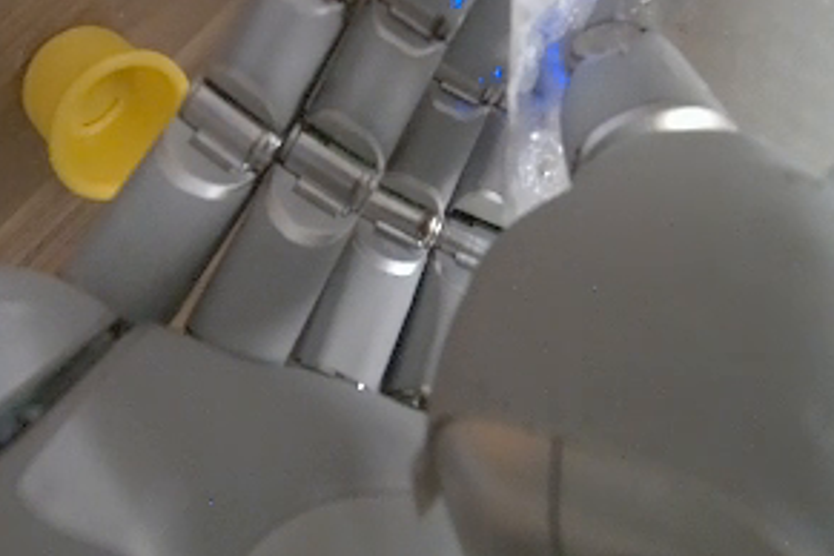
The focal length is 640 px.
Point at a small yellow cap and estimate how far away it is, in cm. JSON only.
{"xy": [70, 104], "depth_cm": 20.7}
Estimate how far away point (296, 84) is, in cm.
9.8
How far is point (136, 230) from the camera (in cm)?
9.1
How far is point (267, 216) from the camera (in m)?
0.10
